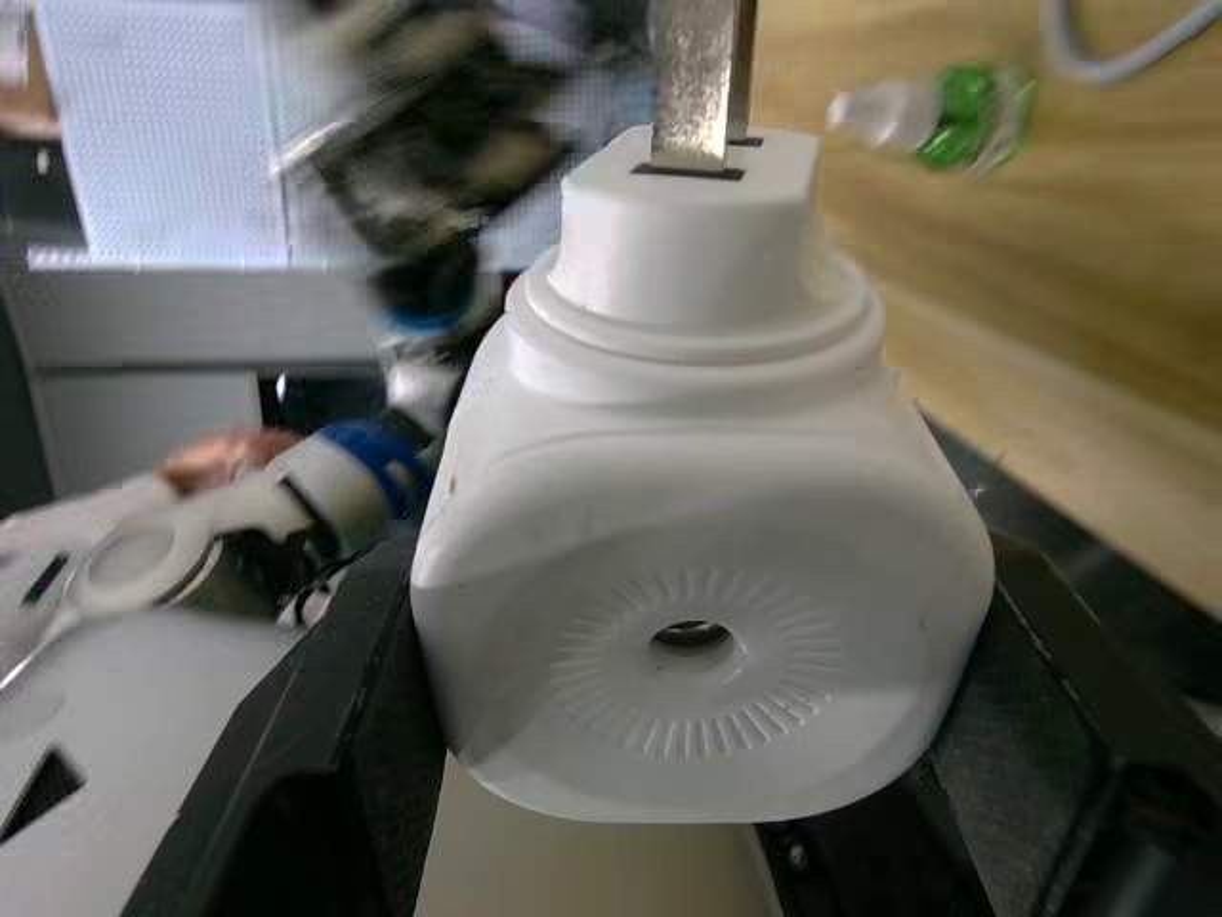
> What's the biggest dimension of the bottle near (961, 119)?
0.084 meters
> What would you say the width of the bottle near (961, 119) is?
0.037 meters
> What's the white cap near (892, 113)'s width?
0.026 meters
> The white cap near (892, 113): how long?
0.047 meters
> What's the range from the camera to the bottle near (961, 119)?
0.317 meters
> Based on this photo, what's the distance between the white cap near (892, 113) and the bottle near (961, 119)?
0.030 meters
